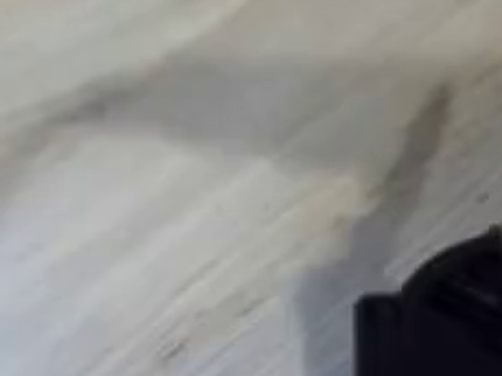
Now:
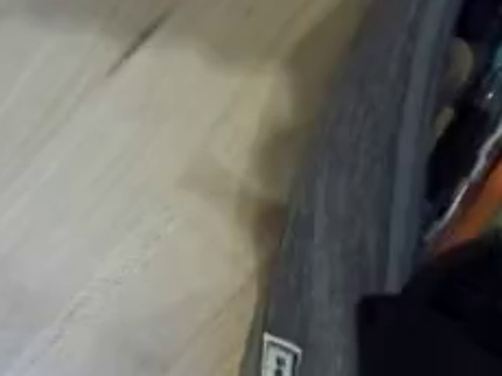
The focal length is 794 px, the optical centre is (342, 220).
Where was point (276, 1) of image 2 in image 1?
out of view
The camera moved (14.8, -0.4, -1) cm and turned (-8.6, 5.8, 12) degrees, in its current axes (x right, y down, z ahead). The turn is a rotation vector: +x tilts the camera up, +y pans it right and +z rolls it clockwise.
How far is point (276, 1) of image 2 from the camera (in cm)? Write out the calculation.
Match in image 1: out of view, so can't triangulate
Estimated depth ≈ 30.5 cm
